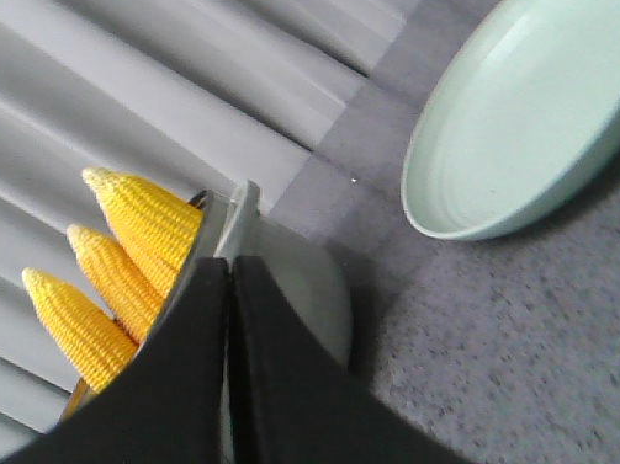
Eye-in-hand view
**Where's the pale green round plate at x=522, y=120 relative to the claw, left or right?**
right

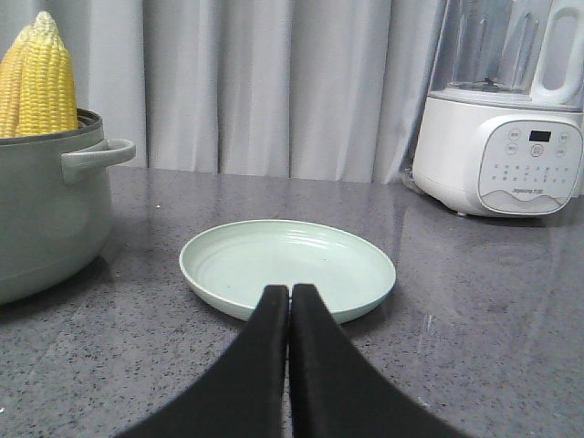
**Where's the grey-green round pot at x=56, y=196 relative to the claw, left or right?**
left

